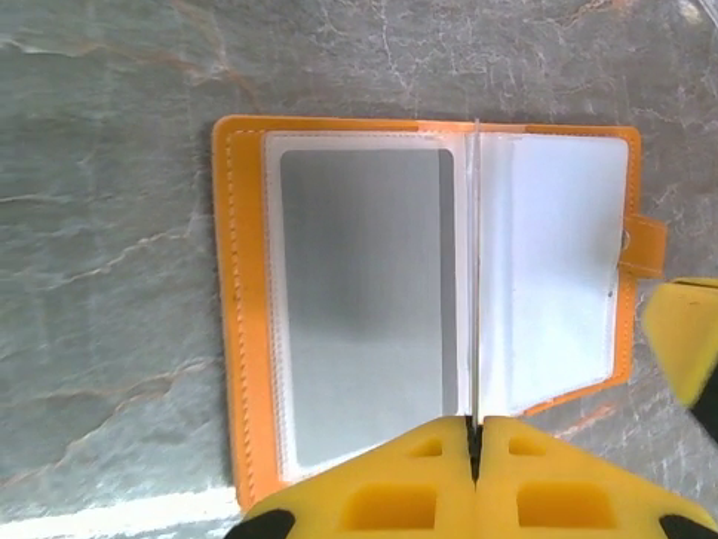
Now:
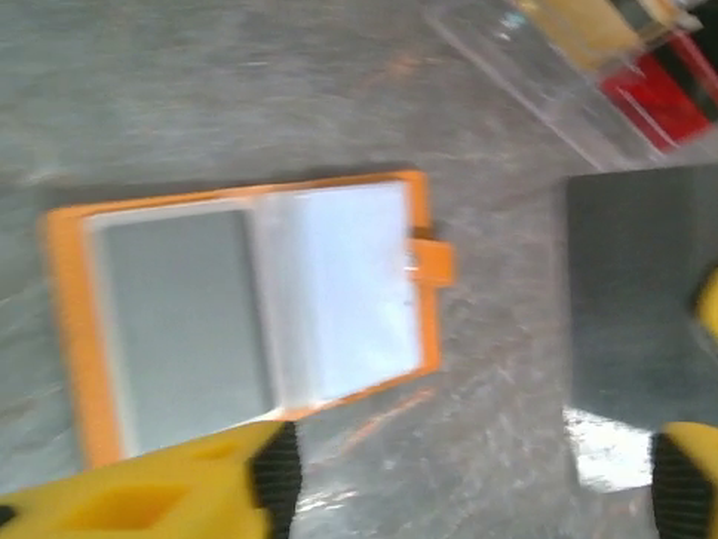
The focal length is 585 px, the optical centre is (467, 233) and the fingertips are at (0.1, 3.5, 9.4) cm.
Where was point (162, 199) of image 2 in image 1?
[356, 122]
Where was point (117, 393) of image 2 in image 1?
[280, 376]
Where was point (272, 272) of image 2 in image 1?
[470, 236]
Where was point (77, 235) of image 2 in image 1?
[253, 157]
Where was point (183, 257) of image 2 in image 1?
[372, 203]
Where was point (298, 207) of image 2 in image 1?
[511, 155]
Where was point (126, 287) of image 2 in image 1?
[304, 235]
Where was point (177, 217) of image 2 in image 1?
[370, 149]
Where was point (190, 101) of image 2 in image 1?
out of view
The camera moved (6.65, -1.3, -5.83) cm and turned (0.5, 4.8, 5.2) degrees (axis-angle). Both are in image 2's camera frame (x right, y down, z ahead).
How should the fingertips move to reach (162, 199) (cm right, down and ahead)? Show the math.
In image 1: (356, 122)
Lens distortion: small
Corrected for the turn = (356, 122) rotated by (-0.5, -4.8, -5.2) degrees = (295, 138)
Parallax in x = 295 - 162 = 133 px
Pixels from centre = 295 - 467 = -172 px
Depth = (focal length * move right - pixels from centre * move ahead) / parallax = (585 * 6.65 - (-172) * (-5.83)) / 133 = (3890.25 - 1002.76) / 133 = 2887.49 / 133 = 21.7 cm
Right of the camera = (x - centre x) * depth / focal length = (162 - 467) * 21.7 / 585 = -11.3 cm
Down from the camera = (y - centre y) * depth / focal length = (199 - 233) * 21.7 / 585 = -1.3 cm
From the fingertips = (right, down, depth) - fingertips = (-11.3, -1.3, 21.7) - (0.1, 3.5, 9.4) = (-11.4, -4.8, 12.3) cm
Is that point where the fingertips would close? no
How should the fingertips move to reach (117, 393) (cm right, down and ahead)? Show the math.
In image 1: (280, 376)
Lens distortion: small
Corrected for the turn = (280, 376) rotated by (-0.5, -4.8, -5.2) degrees = (239, 405)
Parallax in x = 239 - 117 = 122 px
Pixels from centre = 239 - 467 = -228 px
Depth = (focal length * move right - pixels from centre * move ahead) / parallax = (585 * 6.65 - (-228) * (-5.83)) / 122 = (3890.25 - 1329.24) / 122 = 2561.01 / 122 = 21.0 cm
Right of the camera = (x - centre x) * depth / focal length = (117 - 467) * 21.0 / 585 = -12.6 cm
Down from the camera = (y - centre y) * depth / focal length = (393 - 233) * 21.0 / 585 = 5.7 cm
From the fingertips = (right, down, depth) - fingertips = (-12.6, 5.7, 21.0) - (0.1, 3.5, 9.4) = (-12.7, 2.2, 11.6) cm
Is that point where the fingertips would close? no
